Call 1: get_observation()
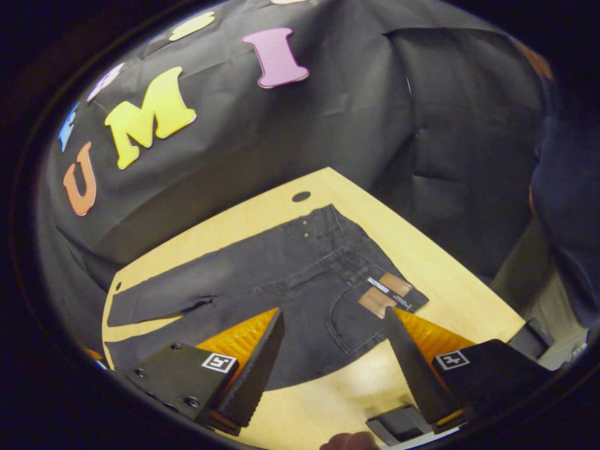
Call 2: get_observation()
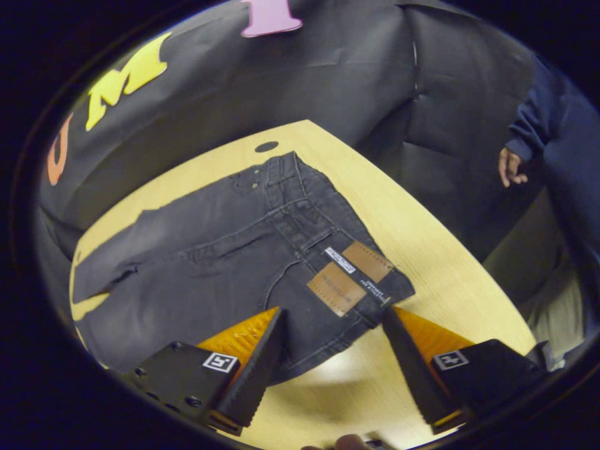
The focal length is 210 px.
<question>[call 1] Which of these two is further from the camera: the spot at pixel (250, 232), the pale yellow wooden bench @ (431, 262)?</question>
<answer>the spot at pixel (250, 232)</answer>
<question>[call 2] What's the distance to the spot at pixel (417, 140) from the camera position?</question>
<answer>558 mm</answer>
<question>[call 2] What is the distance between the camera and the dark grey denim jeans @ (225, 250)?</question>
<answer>215 mm</answer>
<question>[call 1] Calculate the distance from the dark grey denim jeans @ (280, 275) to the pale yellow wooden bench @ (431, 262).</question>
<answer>239 mm</answer>
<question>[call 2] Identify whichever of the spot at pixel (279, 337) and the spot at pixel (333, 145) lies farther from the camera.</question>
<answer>the spot at pixel (333, 145)</answer>
